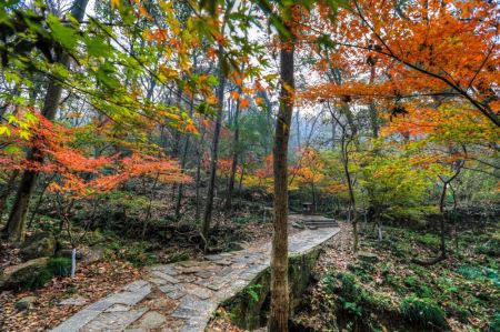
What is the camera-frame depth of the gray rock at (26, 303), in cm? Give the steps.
Edges: (15, 304), (35, 301)
True span parallel to the image plane ≈ 31.3 cm
Span in pixels = √((35 - 15)² + (304 - 301)²) = 20 px
Focal length ≈ 240 px
Distance = focal length × true span / span in pixels = 240 × 31.3 / 20 = 375.6 cm
